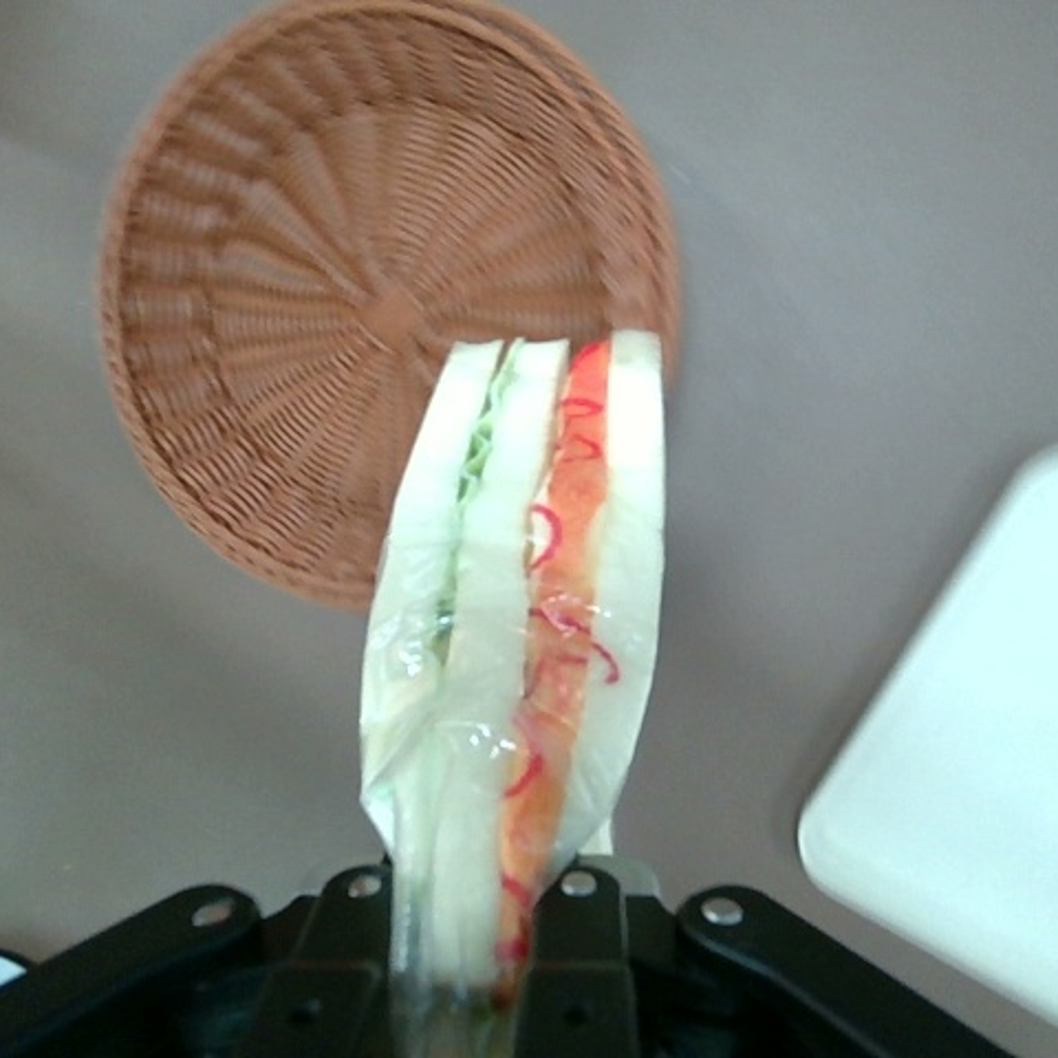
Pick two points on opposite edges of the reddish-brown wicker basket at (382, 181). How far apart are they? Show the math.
Physical size ~ 28.3 cm
Edge pixels: (137, 448), (591, 80)
Size in the image = sqrt((591 - 137)**2 + (448 - 80)**2) = 584 px
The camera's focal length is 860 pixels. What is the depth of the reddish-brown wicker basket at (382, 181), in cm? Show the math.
Distance from the camera = focal length * physical size / size in the image = 860 * 28.3 / 584 = 41.7 cm
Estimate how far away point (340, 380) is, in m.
0.454
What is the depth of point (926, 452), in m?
0.427
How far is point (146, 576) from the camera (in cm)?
50.4
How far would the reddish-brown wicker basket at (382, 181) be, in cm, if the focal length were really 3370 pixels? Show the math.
Distance from the camera = focal length * physical size / size in the image = 3370 * 28.3 / 584 = 163.3 cm
